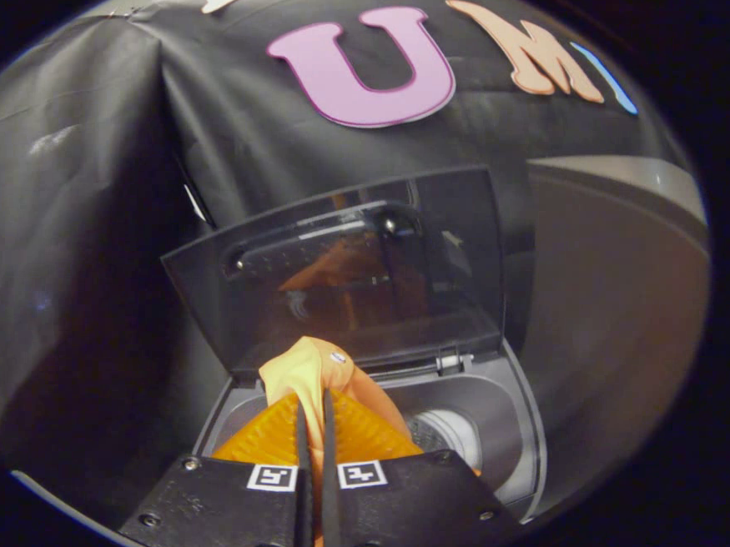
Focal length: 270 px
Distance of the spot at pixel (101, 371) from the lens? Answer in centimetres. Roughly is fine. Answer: 20 centimetres
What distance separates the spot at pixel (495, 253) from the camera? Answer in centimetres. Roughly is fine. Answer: 24 centimetres
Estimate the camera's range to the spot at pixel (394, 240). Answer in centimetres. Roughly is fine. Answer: 24 centimetres
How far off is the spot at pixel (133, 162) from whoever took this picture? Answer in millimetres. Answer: 271 millimetres
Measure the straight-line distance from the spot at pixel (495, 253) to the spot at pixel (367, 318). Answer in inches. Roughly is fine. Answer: 6 inches
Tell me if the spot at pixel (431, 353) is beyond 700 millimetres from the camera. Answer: no
